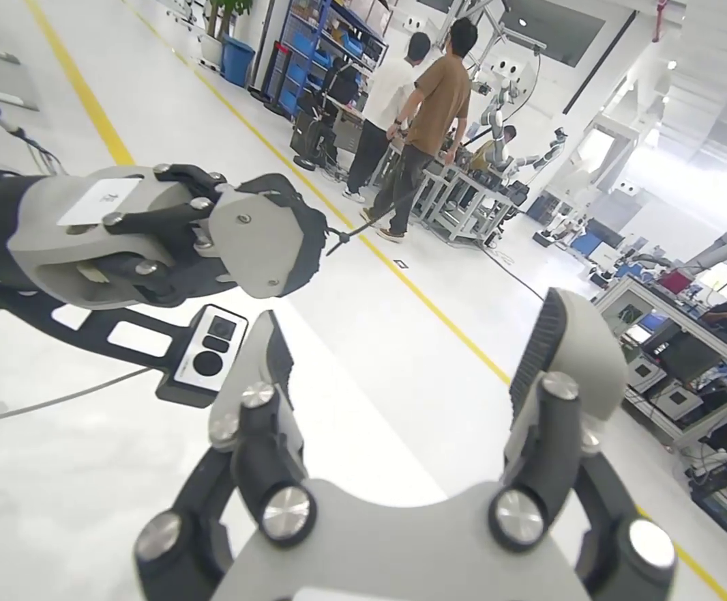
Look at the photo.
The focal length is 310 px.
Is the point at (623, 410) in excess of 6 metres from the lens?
no

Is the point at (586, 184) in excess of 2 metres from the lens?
yes

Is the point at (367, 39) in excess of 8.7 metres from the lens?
no

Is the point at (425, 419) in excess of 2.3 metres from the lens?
no

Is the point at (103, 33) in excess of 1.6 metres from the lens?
yes

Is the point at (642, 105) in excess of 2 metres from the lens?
yes

